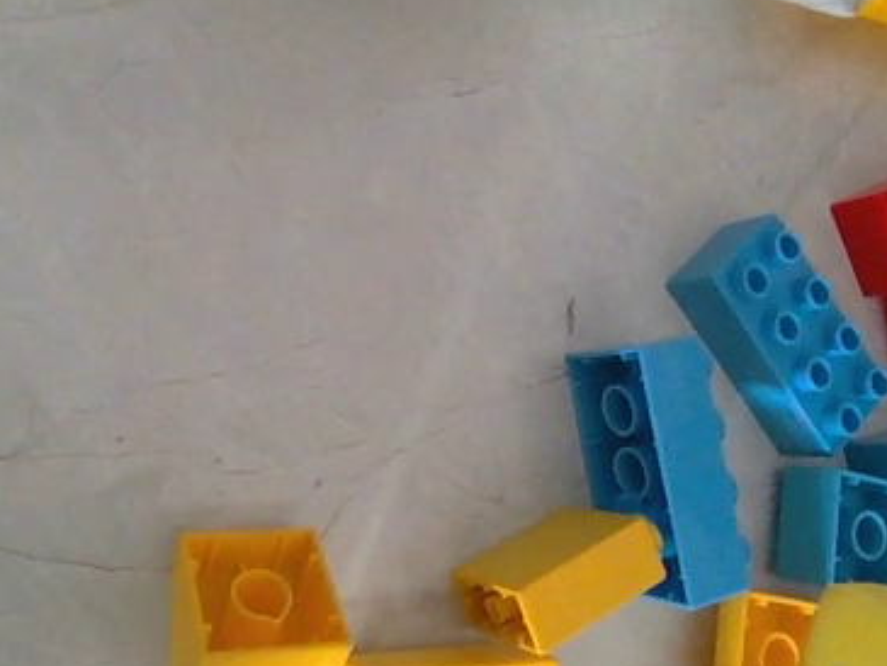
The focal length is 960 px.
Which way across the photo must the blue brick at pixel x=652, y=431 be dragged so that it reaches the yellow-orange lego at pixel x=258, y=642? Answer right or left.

left

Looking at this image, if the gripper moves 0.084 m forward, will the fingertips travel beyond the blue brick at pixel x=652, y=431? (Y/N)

N

